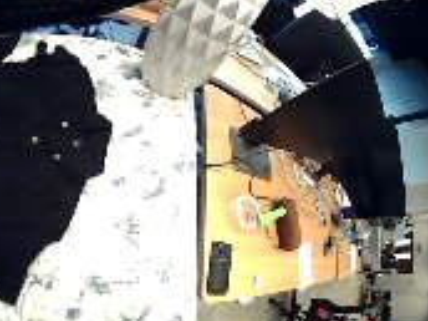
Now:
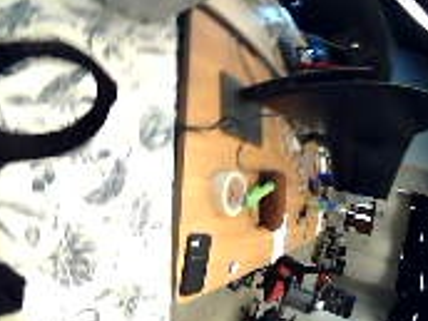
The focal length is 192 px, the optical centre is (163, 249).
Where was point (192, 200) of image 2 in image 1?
[213, 215]
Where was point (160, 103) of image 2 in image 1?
[186, 147]
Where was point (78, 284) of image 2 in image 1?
[127, 247]
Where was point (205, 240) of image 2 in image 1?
[226, 247]
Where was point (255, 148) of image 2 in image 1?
[265, 180]
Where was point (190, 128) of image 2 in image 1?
[209, 165]
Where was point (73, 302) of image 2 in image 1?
[121, 260]
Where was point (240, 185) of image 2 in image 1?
[253, 206]
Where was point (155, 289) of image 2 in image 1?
[184, 269]
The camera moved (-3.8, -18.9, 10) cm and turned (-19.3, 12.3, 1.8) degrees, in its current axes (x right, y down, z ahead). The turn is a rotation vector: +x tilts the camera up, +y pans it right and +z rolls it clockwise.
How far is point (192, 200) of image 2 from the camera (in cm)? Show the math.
Match in image 1: (213, 215)
Lens distortion: small
With the camera's turn undone = (213, 215) rotated by (19.3, -12.3, -1.8) degrees = (172, 142)
Disparity in y = 142 - 200 = -58 px
Pixels from centre = 142 - 249 = -107 px
Depth = (focal length × move down - pixels from centre × move ahead) / disparity = (192 × (-18.9) - (-107) × 10) / (-58) = (-3628.8 - (-1070)) / (-58) = -2558.8 / (-58) = 44.1 cm
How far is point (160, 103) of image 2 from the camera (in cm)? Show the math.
Match in image 1: (186, 147)
Lens distortion: too large to triangulate
Depth ≈ 27.6 cm
